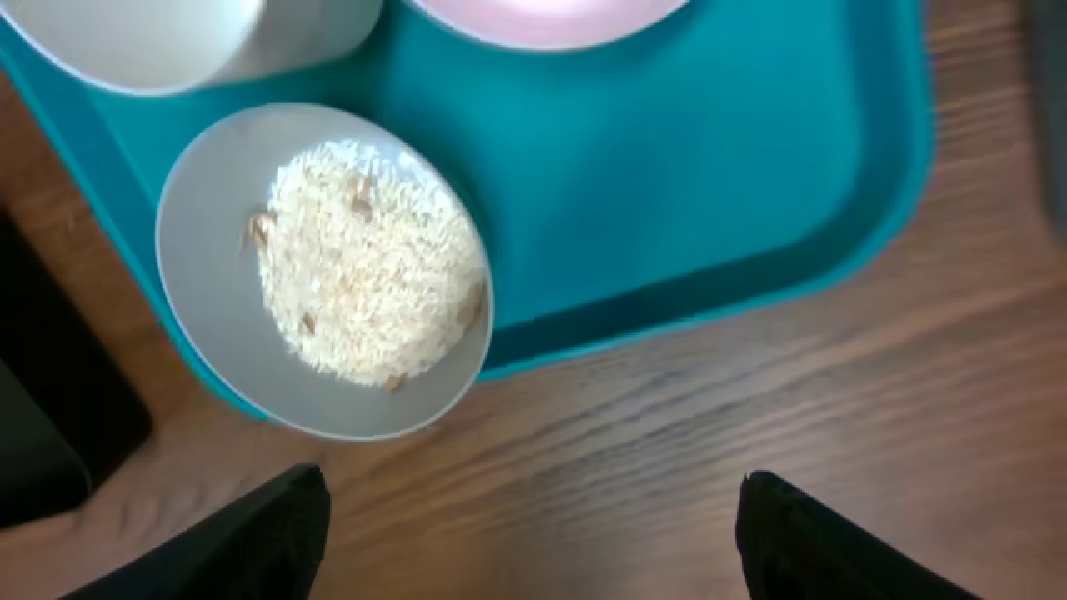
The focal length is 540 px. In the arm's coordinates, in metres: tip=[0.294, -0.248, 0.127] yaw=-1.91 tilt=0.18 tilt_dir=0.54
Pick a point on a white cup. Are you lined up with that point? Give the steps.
White cup: pixel (150, 34)
Where the gripper would land: (577, 279)
Offset right in the image ≈ -0.097 m
Offset up in the image ≈ 0.080 m
Image right, in the arm's axes = (cos(yaw), sin(yaw)) = (cos(-1.91), sin(-1.91)) = (-0.333, -0.943)
Image up, in the arm's axes = (-sin(yaw), cos(yaw)) = (0.943, -0.333)
Move = offset right × image right + offset up × image up = -0.097 × (-0.333, -0.943) + 0.080 × (0.943, -0.333) = (0.108, 0.065) m
Goal = tip + move = (0.294, -0.248) + (0.108, 0.065) = (0.402, -0.183) m
Distance to move = √(0.108² + 0.065²) = 0.126 m
Lined up (within 0.02 m)? 0.126 ≥ 0.02, so no
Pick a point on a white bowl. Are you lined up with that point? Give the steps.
White bowl: pixel (325, 274)
Where the gripper would land: (577, 279)
Offset right in the image ≈ -0.098 m
Offset up in the image ≈ 0.001 m
Image right, in the arm's axes = (cos(yaw), sin(yaw)) = (cos(-1.91), sin(-1.91)) = (-0.333, -0.943)
Image up, in the arm's axes = (-sin(yaw), cos(yaw)) = (0.943, -0.333)
Move = offset right × image right + offset up × image up = -0.098 × (-0.333, -0.943) + 0.001 × (0.943, -0.333) = (0.034, 0.092) m
Goal = tip + move = (0.294, -0.248) + (0.034, 0.092) = (0.328, -0.156) m
Distance to move = √(0.034² + 0.092²) = 0.098 m
Lined up (within 0.02 m)? 0.098 ≥ 0.02, so no
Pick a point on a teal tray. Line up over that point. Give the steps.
Teal tray: pixel (717, 184)
Where the gripper would land: (577, 279)
Offset right in the image ≈ 0.049 m
Offset up in the image ≈ 0.038 m
Image right, in the arm's axes = (cos(yaw), sin(yaw)) = (cos(-1.91), sin(-1.91)) = (-0.333, -0.943)
Image up, in the arm's axes = (-sin(yaw), cos(yaw)) = (0.943, -0.333)
Move = offset right × image right + offset up × image up = 0.049 × (-0.333, -0.943) + 0.038 × (0.943, -0.333) = (0.020, -0.059) m
Goal = tip + move = (0.294, -0.248) + (0.020, -0.059) = (0.314, -0.307) m
Distance to move = √(0.020² + (-0.059)²) = 0.062 m
Lined up already (within 0.02 m)? 0.062 ≥ 0.02, so no
